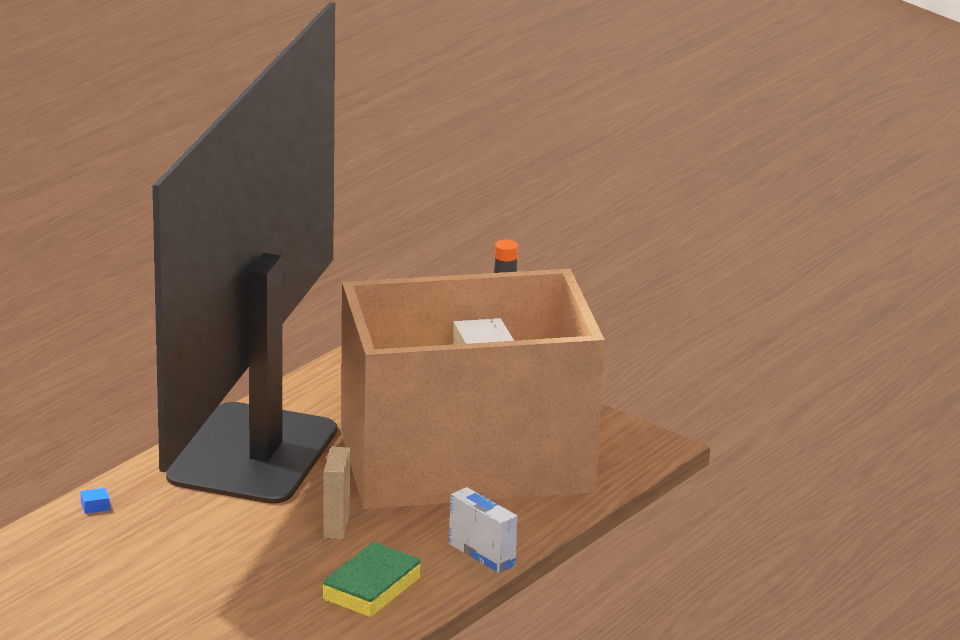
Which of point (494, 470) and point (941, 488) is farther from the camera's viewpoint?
point (941, 488)

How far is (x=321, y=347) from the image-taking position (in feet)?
18.43

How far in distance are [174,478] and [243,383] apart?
173.9 centimetres

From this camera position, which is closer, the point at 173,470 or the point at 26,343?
the point at 173,470

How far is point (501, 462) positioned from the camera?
3718 mm

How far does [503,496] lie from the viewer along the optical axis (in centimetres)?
374.2

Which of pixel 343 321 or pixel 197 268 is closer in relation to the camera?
pixel 197 268

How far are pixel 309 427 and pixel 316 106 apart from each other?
42.0cm

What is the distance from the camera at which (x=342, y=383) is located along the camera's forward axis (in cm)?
383.8

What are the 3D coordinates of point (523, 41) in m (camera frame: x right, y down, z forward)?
(0.104, -0.663, 7.019)

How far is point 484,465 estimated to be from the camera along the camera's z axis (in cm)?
371.5

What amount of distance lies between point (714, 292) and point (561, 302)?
2.06 m

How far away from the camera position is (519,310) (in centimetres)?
383.7

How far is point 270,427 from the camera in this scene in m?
3.78

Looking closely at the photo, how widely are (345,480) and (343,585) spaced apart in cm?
17.2

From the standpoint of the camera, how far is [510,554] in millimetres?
3588

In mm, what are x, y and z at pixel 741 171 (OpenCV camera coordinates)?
(567, -322, 6392)
